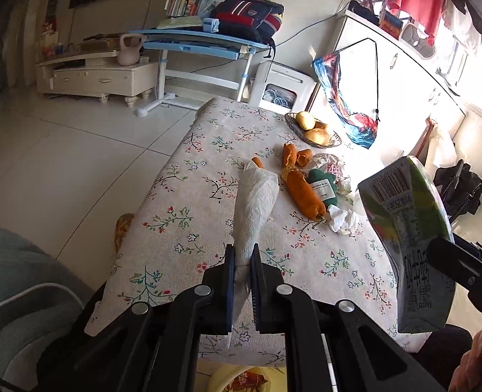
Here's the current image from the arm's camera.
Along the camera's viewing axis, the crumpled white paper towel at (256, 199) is 12cm out.
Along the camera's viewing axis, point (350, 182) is 32cm out.
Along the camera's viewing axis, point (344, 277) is 21cm out.
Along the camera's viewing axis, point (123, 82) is 106cm out.
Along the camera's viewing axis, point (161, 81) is 122cm out.
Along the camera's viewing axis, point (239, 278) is 10cm out.
